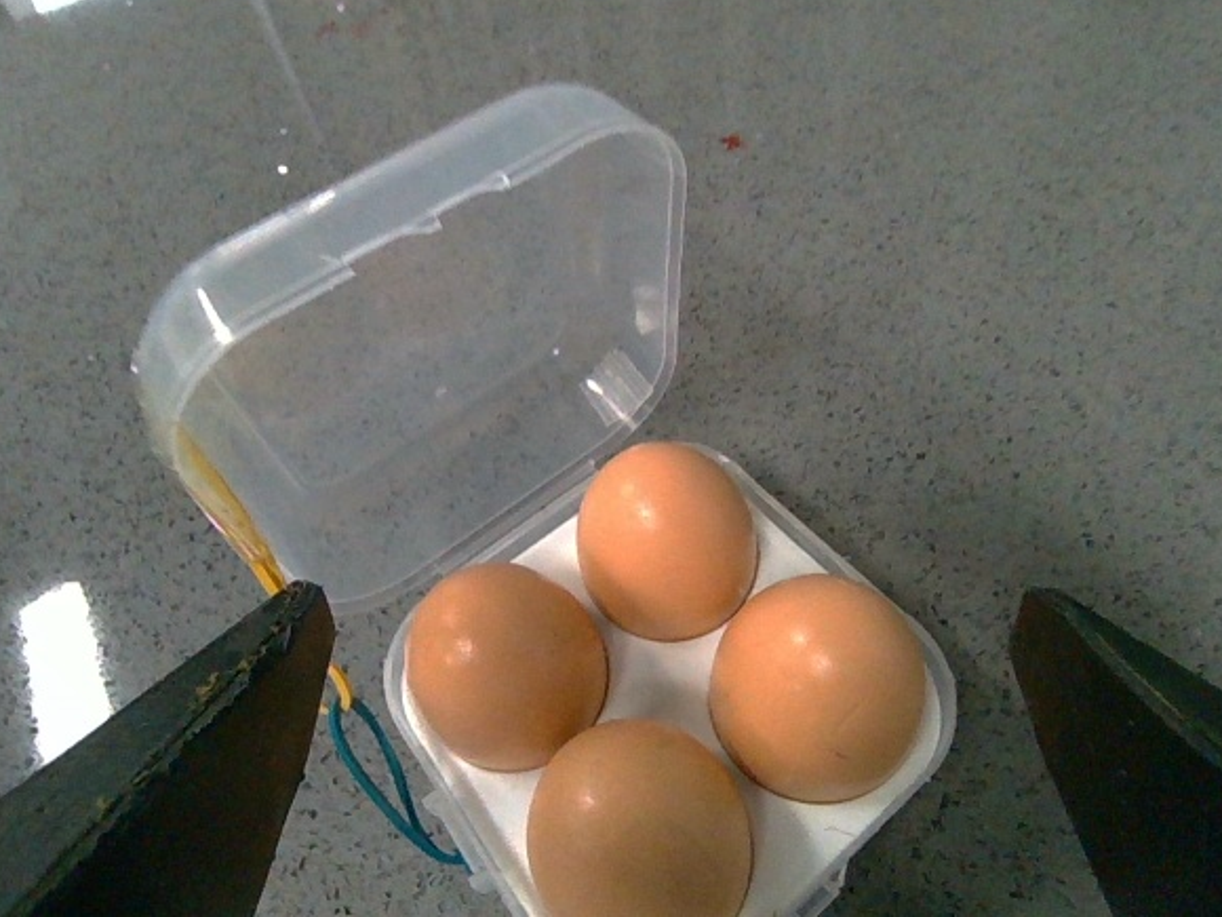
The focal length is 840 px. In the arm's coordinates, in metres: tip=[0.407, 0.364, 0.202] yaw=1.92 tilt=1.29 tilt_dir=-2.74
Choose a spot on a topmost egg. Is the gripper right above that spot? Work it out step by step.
Topmost egg: at (664, 517)
Where the gripper would land: (684, 788)
Error right in the picture ≈ 0.000 m
Error up in the picture ≈ 0.058 m
Picture right, in the arm's axes = (cos(yaw), sin(yaw)) = (cos(1.92), sin(1.92)) = (-0.342, 0.940)
Picture up, in the arm's axes = (-sin(yaw), cos(yaw)) = (-0.940, -0.342)
Move = error right * picture right + error up * picture up = 0.000 * (-0.342, 0.940) + 0.058 * (-0.940, -0.342) = (-0.055, -0.020) m
Goal = tip + move = (0.407, 0.364) + (-0.055, -0.020) = (0.352, 0.344) m
Length of the move = sqrt((-0.055)^2 + (-0.020)^2) = 0.059 m
Lined up (within 0.02 m)? 0.059 >= 0.02, so no
